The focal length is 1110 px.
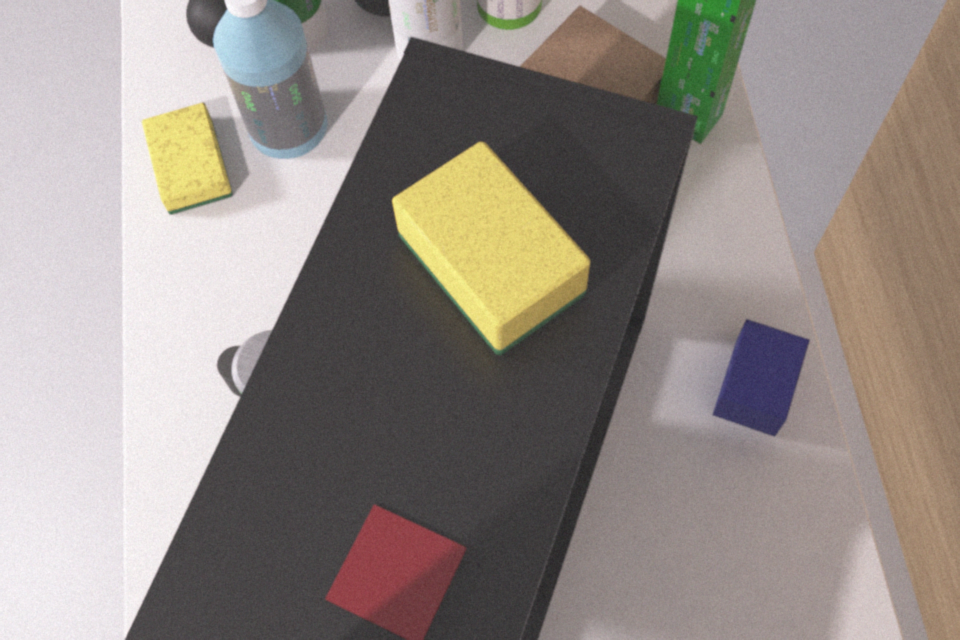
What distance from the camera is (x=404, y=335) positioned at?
1.886 feet

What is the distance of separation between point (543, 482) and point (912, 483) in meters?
1.14

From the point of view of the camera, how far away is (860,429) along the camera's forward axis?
1671 mm

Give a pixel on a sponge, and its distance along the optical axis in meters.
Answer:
(491, 247), 0.550 meters

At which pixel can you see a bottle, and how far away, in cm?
(271,77), 85.3 cm

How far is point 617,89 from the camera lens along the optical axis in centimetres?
92.6

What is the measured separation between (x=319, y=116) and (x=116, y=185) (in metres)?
1.07

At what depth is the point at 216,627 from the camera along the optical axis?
0.52m

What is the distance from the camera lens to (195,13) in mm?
962

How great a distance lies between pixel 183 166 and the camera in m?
0.93

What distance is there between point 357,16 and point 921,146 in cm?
73.8

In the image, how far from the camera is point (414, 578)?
521 millimetres

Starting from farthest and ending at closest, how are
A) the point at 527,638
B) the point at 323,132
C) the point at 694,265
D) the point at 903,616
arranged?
the point at 903,616 > the point at 323,132 > the point at 694,265 > the point at 527,638

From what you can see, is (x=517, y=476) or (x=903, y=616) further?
(x=903, y=616)

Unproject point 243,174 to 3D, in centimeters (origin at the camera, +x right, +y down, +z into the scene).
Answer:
(-20.3, -12.5, 95.1)

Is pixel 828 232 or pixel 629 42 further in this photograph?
pixel 828 232

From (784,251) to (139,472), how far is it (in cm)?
54.1

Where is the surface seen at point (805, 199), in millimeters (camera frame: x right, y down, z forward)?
(540, -200, 1836)

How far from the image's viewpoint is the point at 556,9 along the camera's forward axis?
1.01 metres
